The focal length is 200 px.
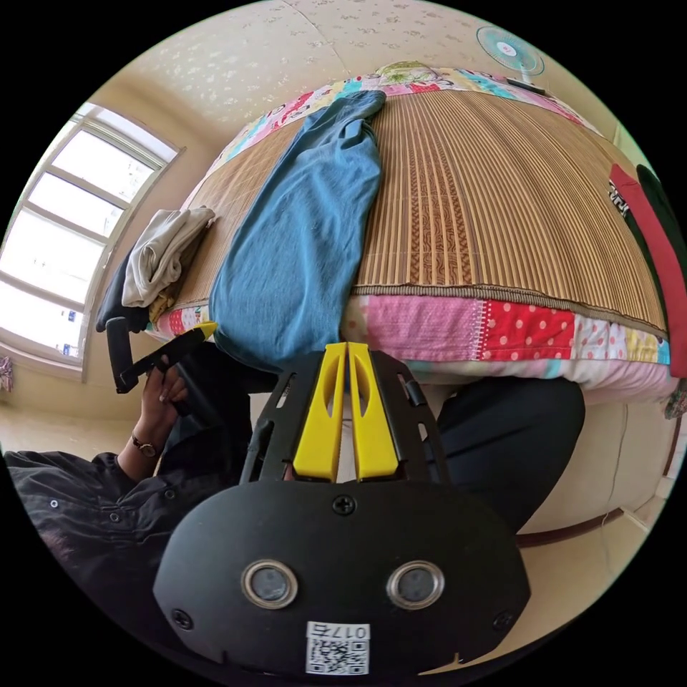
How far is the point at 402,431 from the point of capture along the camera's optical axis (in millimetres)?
69

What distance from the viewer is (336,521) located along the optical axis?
4.0cm

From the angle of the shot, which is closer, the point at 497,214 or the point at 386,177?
the point at 497,214

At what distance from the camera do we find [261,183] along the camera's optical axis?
14.54 inches

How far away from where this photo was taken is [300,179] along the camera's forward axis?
0.974 feet

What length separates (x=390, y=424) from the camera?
0.072 m

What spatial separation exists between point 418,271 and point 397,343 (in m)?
0.076

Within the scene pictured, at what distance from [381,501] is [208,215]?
2.136 ft

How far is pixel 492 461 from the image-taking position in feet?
0.457

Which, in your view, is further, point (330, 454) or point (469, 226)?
point (469, 226)

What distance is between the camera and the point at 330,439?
0.067 meters

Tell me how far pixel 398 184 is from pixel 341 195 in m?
0.083

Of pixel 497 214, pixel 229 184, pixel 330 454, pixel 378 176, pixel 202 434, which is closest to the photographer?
pixel 330 454

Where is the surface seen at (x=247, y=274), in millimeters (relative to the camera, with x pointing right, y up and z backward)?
(-151, 118, -282)

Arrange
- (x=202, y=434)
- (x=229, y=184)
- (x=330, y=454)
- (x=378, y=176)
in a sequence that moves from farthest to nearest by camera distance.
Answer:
1. (x=229, y=184)
2. (x=202, y=434)
3. (x=378, y=176)
4. (x=330, y=454)

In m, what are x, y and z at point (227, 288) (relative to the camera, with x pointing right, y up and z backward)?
(-0.194, 0.102, -0.293)

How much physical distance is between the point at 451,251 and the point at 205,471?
471 mm

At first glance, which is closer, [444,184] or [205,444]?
[444,184]

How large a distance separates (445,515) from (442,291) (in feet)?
0.588

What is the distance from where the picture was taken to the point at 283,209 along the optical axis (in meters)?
0.288

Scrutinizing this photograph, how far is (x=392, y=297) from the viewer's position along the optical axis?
19.4 cm

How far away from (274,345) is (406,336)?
0.527ft

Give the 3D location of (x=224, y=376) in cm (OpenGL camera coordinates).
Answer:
(-26.4, -6.0, -39.8)
